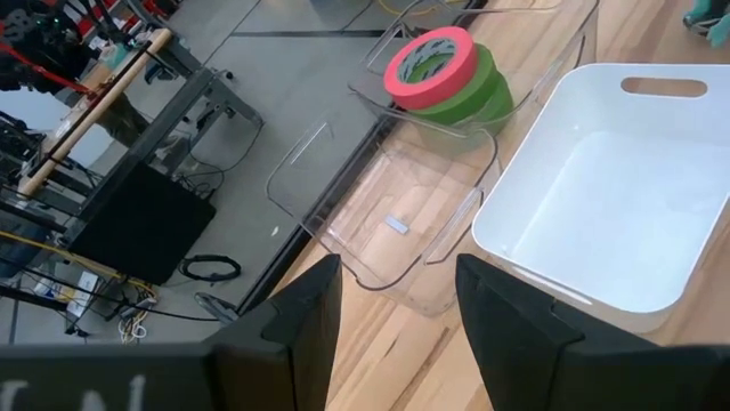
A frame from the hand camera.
How far from the camera would you say the spot at [193, 38] is? 4.57 m.
How far from the camera would you say the spot at [108, 246] is? 2.11 m.
How far from the camera would you say the spot at [384, 39] is? 0.50 m.
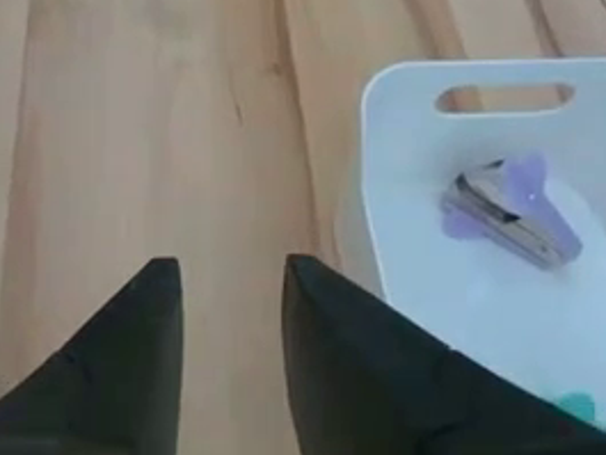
How far from the camera would you say the spot at [392, 254] is? 0.34 m.
How far from the camera would you say the spot at [517, 172] is? 0.34 m.
How far from the camera would you say the spot at [559, 350] is? 0.33 m.
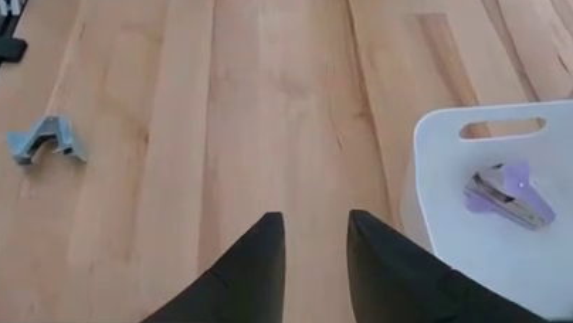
How far from the camera would you say the spot at [434, 320] is? 0.06 m.
How far from the camera would you say the spot at [531, 60] is? 0.42 m.
How far from the camera would you say the spot at [424, 78] is? 0.41 m.
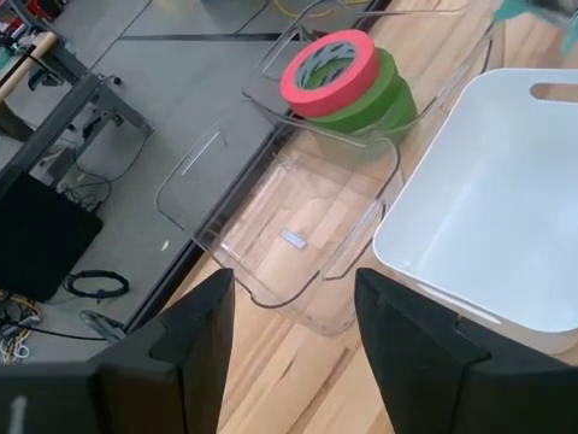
How far from the camera would you say the spot at [501, 318] is? 0.24 m.
How far from the camera would you say the spot at [101, 84] is? 2.55 m.
How far from the camera would you say the spot at [426, 344] is? 0.07 m.
